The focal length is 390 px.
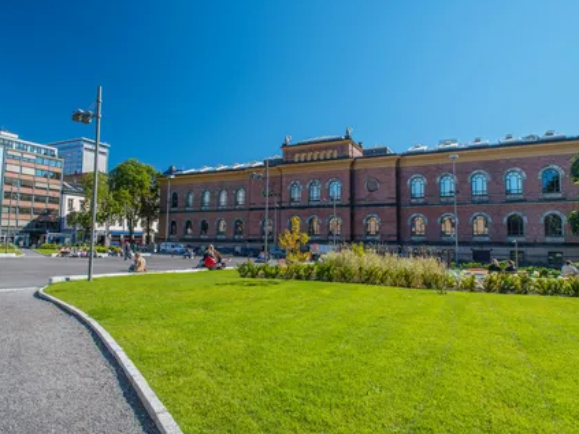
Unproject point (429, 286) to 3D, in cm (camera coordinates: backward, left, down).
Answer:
(-1492, -524, 264)

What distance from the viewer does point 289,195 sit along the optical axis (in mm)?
51943

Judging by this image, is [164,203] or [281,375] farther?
[164,203]

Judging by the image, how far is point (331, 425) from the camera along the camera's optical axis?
12.0 feet

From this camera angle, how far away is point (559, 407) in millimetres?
4112

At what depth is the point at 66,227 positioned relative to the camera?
70.0m

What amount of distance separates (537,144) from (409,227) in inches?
576

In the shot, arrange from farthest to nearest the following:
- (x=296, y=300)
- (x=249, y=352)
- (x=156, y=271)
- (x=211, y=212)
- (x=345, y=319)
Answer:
(x=211, y=212) > (x=156, y=271) > (x=296, y=300) > (x=345, y=319) > (x=249, y=352)

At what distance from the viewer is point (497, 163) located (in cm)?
4123

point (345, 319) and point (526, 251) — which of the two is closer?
point (345, 319)

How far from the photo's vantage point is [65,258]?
3826 centimetres

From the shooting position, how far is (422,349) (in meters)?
5.92

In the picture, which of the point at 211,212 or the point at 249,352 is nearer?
the point at 249,352

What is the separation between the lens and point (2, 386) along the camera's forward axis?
4.70 meters

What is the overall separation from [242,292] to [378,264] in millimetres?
6559

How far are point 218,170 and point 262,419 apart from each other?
5605 centimetres

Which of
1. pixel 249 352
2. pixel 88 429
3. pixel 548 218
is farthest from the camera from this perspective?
pixel 548 218

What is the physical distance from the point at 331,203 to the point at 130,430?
149 ft

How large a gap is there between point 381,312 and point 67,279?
42.3 ft

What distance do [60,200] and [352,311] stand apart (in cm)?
7941

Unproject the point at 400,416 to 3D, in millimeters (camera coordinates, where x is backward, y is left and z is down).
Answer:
(-3827, -1066, 1938)

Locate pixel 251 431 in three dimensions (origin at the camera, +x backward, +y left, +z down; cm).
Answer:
(-355, 36, 197)

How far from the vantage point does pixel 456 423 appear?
12.2 feet
